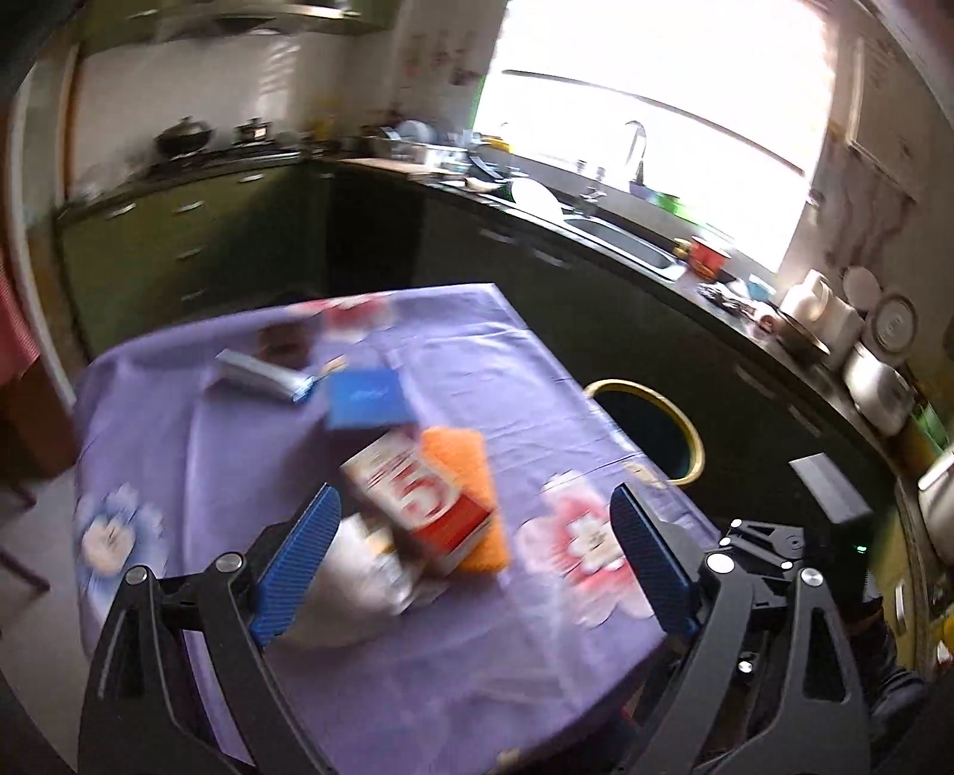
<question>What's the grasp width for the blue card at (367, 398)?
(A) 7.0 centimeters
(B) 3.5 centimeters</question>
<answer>(A) 7.0 centimeters</answer>
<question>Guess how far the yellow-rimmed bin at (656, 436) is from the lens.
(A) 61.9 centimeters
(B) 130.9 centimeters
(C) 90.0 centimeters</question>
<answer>(A) 61.9 centimeters</answer>
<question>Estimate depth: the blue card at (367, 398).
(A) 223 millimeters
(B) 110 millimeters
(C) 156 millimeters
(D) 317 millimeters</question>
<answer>(D) 317 millimeters</answer>
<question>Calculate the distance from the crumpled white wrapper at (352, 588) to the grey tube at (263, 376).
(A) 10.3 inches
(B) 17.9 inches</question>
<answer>(A) 10.3 inches</answer>
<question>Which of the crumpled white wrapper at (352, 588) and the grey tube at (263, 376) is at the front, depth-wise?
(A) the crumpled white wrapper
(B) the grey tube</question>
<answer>(A) the crumpled white wrapper</answer>
